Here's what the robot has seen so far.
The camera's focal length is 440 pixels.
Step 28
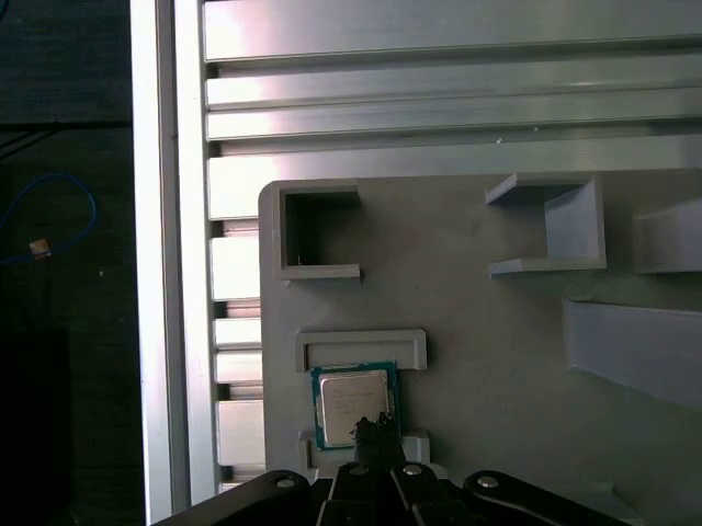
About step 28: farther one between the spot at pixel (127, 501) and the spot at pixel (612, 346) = The spot at pixel (127, 501).
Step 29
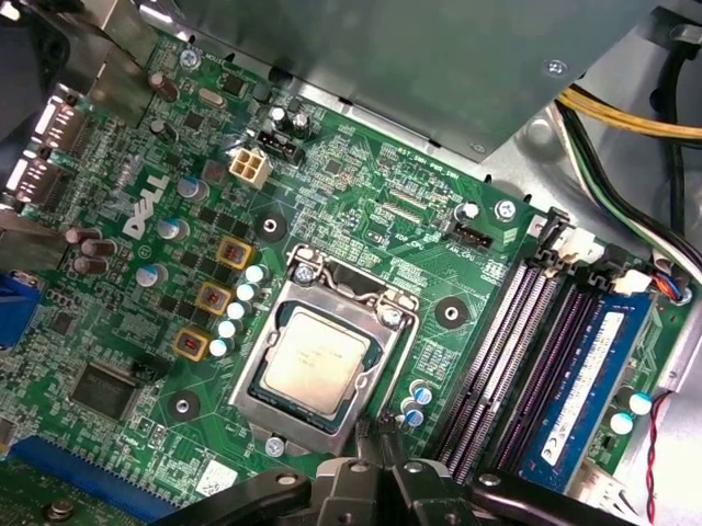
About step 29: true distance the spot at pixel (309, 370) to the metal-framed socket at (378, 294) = 1.5 in.
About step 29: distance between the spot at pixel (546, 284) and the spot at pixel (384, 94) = 3.5 in.
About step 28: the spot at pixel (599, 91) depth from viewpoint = 8.3 in.
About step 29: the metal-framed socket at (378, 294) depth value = 6.2 in.
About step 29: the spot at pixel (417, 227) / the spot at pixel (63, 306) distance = 5.4 in.
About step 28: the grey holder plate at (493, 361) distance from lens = 7.9 in.
